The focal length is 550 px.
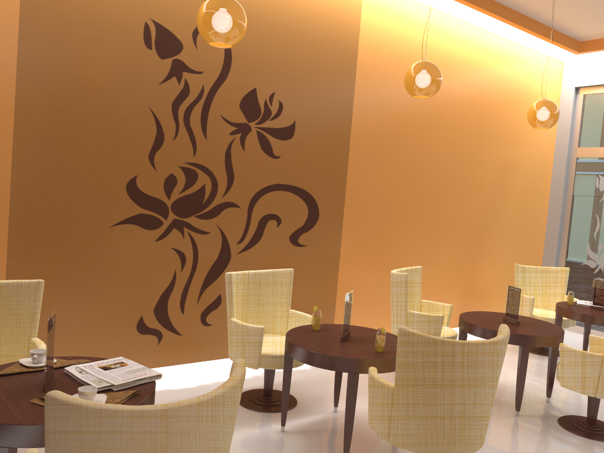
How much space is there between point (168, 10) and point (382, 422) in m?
3.47

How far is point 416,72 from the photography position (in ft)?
13.8

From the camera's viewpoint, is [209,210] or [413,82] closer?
[413,82]

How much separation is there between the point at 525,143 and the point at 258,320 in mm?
4977

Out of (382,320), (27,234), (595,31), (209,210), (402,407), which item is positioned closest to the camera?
(402,407)

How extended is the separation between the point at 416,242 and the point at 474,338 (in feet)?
5.24

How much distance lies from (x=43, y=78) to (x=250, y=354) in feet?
8.07

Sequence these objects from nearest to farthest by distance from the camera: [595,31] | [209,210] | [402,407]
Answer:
[402,407] → [209,210] → [595,31]

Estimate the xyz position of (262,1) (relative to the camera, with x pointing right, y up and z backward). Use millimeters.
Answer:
(-355, 2001, -4879)

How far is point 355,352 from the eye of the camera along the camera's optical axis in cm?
352

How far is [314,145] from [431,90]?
4.84 feet

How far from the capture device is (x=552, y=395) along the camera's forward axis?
5.04m

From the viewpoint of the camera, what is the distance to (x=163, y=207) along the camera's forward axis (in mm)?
4524

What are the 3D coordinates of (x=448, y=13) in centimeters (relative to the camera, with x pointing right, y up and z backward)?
(170, 247, -637)

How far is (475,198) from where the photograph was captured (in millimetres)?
7033

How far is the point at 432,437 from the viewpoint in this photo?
113 inches

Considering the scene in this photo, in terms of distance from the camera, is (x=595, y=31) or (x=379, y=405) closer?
(x=379, y=405)

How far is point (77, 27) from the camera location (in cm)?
399

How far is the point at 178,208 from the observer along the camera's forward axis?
460 centimetres

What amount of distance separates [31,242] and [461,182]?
4926 millimetres

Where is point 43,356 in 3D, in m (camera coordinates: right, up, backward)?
(-1.31, -0.66, -2.80)

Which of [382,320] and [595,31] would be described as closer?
[382,320]

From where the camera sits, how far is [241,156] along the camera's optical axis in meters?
4.91
